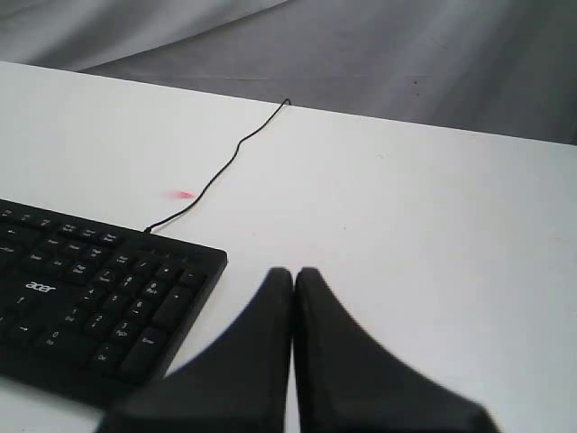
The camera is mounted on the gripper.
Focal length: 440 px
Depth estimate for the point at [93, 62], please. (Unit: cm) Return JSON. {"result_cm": 128.3}
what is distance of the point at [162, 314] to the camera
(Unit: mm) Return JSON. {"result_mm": 313}
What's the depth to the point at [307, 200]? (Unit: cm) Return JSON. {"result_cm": 48.3}
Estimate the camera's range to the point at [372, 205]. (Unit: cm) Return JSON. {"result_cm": 48.6}
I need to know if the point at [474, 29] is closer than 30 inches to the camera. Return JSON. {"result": false}
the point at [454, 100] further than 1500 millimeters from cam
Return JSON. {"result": false}
